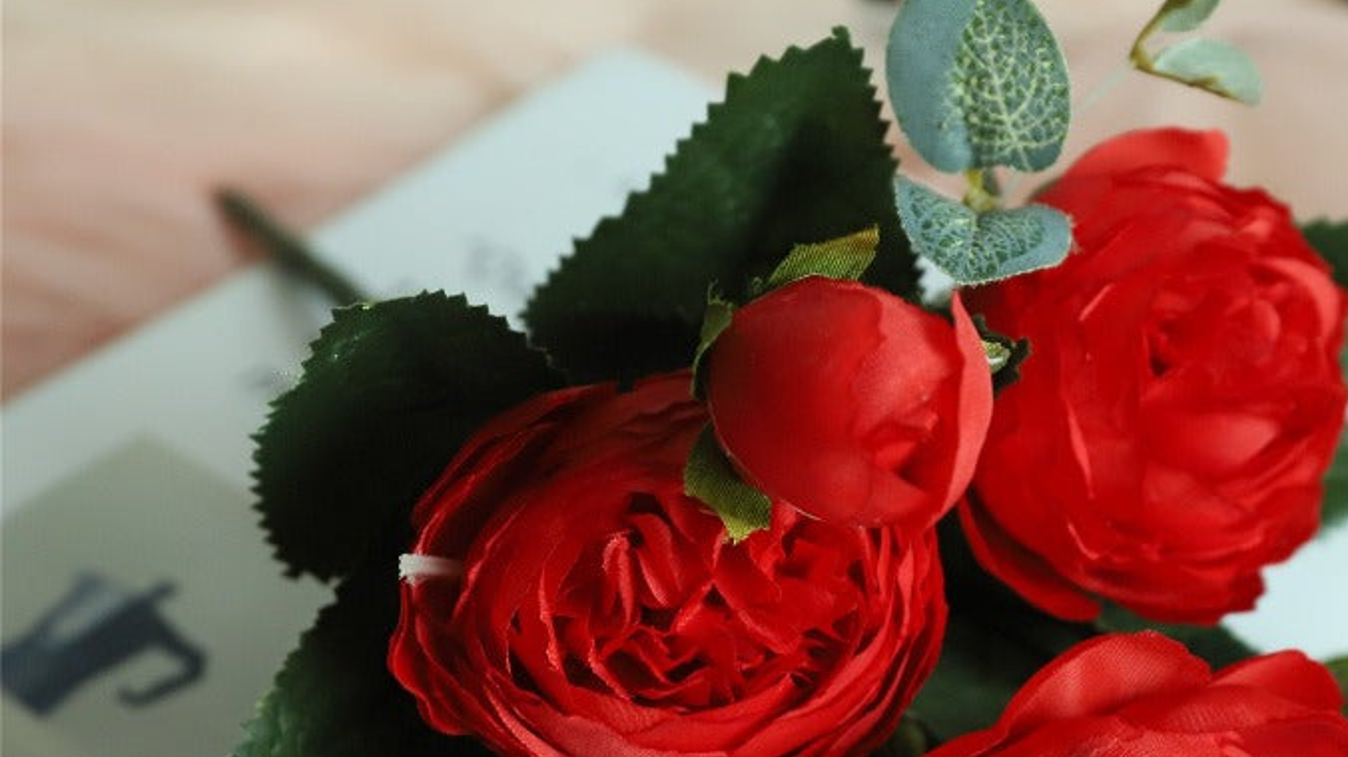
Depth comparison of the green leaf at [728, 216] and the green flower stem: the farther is the green flower stem.
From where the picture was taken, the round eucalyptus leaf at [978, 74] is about 18 inches away.
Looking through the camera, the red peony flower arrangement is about 17 inches away.
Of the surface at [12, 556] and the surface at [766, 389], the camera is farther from the surface at [12, 556].
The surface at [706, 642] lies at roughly 16 inches from the camera.
